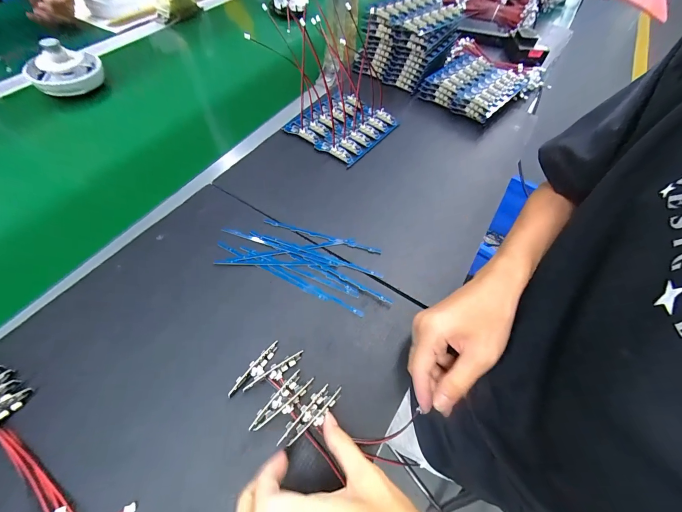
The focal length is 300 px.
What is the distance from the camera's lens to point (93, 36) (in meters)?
0.63

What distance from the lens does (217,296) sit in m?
0.35

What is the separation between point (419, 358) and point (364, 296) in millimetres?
107

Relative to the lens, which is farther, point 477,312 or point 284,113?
point 284,113

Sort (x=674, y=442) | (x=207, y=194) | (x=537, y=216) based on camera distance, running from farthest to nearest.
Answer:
(x=207, y=194), (x=537, y=216), (x=674, y=442)

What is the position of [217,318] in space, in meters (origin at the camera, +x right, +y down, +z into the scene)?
(-0.139, 0.071, 0.340)

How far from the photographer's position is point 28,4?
0.55 m

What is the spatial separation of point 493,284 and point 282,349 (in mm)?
214

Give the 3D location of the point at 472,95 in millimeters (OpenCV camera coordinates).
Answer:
(231, -283, 532)

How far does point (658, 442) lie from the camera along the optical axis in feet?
0.63

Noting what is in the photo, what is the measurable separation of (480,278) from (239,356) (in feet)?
0.84

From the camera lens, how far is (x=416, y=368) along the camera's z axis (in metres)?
0.27

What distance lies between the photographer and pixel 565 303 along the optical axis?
0.986 feet

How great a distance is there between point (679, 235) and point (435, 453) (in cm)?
37.0

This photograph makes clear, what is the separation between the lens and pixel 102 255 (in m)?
0.36

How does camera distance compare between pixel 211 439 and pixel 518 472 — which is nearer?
pixel 211 439

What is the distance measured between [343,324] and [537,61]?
2.441 feet

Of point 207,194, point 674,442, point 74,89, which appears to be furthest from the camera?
point 74,89

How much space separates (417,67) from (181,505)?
700 millimetres

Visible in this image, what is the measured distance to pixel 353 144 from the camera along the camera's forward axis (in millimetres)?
490

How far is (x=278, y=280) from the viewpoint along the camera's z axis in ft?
1.18

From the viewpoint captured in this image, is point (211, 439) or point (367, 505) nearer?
point (367, 505)

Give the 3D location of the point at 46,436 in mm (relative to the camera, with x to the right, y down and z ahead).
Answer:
(-254, 156, 261)
